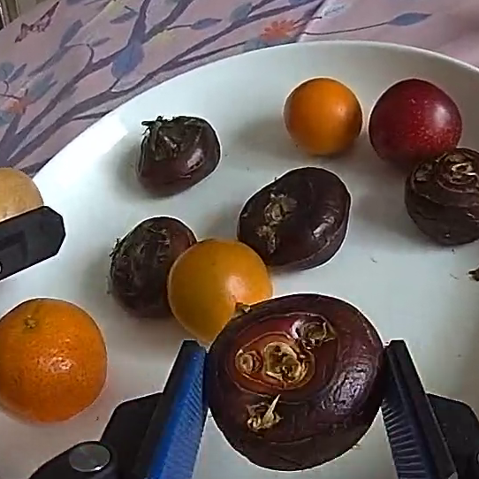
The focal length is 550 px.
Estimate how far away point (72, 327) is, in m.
0.176
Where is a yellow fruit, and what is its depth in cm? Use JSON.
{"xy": [0, 193], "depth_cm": 17.7}
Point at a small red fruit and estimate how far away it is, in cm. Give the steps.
Location: (417, 121)
Edges: (369, 141), (454, 102)
Size in the image = √((454 − 369)² + (141 − 102)²) = 94 px
Real size ≈ 3.9 cm
Distance = focal length × real size ÷ size in the image = 550 × 3.9 ÷ 94 = 22.8 cm
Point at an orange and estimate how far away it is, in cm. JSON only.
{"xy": [44, 348], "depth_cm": 16.6}
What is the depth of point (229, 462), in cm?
16.4
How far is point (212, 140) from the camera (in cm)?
26.0
